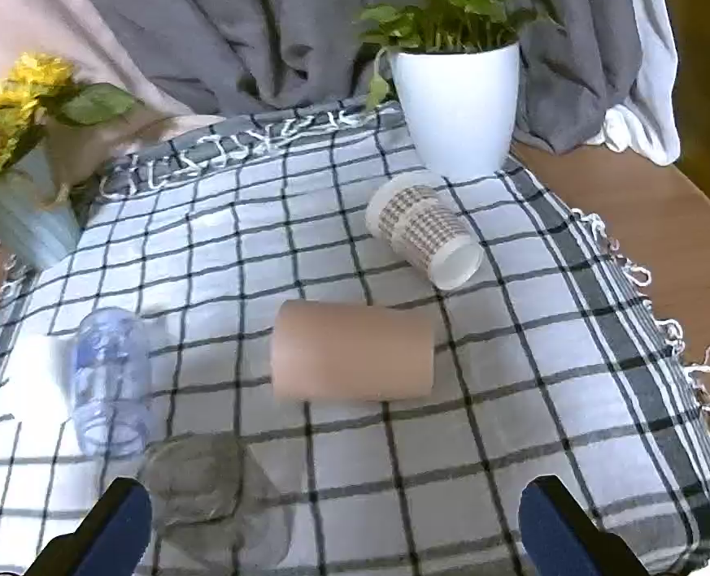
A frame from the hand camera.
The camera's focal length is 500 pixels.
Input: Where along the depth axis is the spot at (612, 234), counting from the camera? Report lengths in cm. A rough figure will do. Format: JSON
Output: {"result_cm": 45}
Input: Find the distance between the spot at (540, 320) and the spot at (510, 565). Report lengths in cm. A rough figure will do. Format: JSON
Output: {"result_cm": 20}
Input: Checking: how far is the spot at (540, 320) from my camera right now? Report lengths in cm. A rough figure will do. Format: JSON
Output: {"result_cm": 38}
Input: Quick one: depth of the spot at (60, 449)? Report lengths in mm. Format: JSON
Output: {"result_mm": 369}
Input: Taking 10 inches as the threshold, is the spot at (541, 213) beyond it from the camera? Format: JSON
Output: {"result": true}
